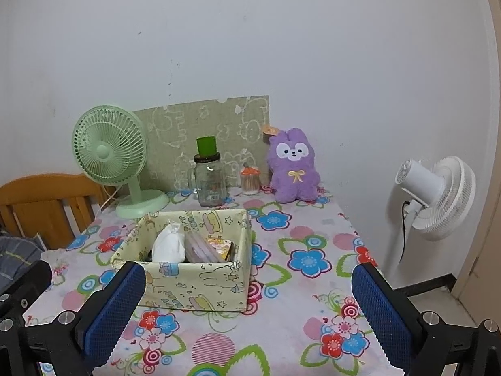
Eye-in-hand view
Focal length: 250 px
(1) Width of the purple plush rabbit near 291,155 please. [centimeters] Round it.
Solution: 12 centimeters
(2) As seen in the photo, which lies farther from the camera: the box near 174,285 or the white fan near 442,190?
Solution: The white fan
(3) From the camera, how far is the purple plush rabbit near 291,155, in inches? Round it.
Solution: 26 inches
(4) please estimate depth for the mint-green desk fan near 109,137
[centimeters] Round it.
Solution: 52 centimeters
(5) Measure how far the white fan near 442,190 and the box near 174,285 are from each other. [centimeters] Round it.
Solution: 76 centimeters
